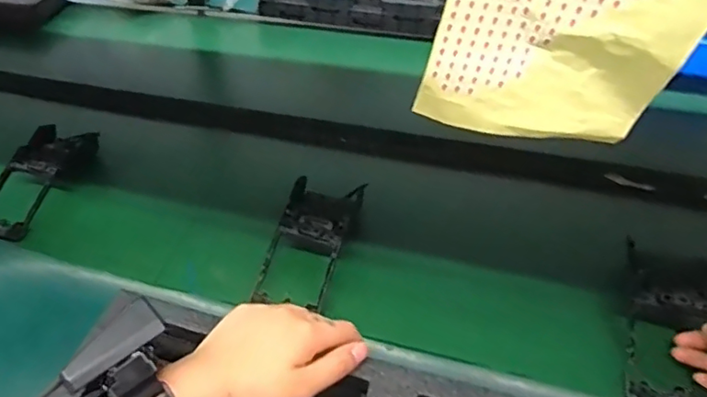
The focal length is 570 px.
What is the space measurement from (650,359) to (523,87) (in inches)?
13.38

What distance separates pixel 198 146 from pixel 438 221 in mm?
356

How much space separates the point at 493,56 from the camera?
1.075ft

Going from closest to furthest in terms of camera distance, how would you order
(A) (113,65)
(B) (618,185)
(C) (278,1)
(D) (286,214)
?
(D) (286,214) < (B) (618,185) < (C) (278,1) < (A) (113,65)

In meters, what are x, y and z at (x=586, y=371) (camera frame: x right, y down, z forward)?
(0.196, 0.149, 0.542)

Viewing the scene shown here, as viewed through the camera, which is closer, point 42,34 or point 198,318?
point 198,318

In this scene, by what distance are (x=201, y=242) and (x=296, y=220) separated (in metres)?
0.113

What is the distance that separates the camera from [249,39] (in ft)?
3.578

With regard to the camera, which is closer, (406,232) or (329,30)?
(406,232)

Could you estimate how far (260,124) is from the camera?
2.749 feet

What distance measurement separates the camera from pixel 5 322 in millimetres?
543

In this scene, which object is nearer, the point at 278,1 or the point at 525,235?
the point at 525,235

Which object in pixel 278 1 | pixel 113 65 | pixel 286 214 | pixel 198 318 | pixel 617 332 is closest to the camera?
pixel 198 318

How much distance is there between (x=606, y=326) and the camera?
22.41 inches

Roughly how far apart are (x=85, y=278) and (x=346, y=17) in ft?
2.190

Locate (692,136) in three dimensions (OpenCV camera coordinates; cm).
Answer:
(48.9, -9.5, 92.4)

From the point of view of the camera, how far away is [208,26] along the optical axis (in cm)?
108.7

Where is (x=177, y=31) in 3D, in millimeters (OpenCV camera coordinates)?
(-357, -338, 1099)

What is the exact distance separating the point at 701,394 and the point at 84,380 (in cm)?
48.6

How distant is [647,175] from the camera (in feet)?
2.476

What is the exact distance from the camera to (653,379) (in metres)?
0.539

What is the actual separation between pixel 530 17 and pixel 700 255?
1.370 ft

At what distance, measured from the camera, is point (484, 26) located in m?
0.317
